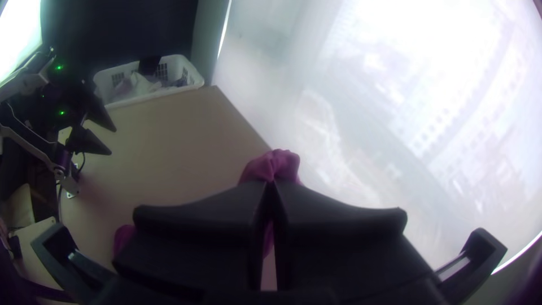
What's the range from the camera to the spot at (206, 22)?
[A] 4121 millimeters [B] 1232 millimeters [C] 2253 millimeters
B
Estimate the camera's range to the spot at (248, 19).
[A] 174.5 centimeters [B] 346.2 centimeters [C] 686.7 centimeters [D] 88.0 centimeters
D
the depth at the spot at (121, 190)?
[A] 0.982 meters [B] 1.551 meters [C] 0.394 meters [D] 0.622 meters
C
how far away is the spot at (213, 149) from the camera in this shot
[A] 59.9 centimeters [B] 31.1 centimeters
A
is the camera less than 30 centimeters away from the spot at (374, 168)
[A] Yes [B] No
B
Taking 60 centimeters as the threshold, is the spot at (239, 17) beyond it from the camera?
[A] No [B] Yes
B
